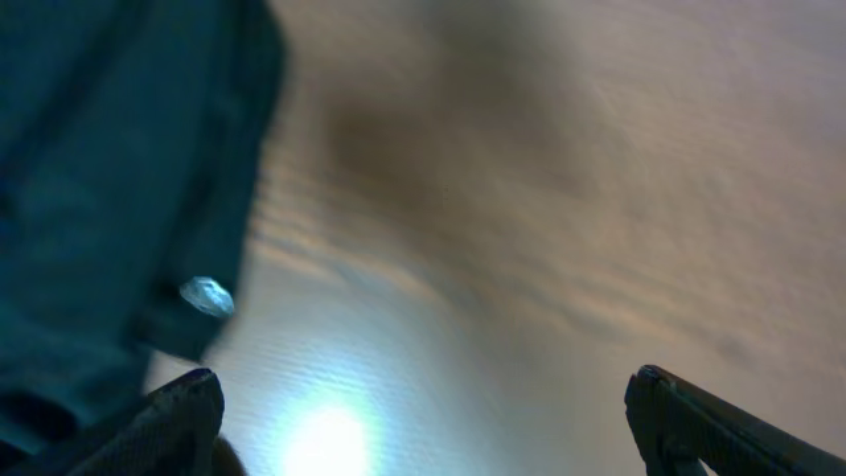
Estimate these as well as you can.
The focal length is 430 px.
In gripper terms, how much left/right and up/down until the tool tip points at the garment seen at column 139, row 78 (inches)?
Left by 5.4in, then up by 2.0in.
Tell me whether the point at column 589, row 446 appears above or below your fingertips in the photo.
Below.
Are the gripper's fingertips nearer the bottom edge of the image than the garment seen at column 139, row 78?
Yes.
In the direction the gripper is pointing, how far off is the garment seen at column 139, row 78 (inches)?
5.8in.
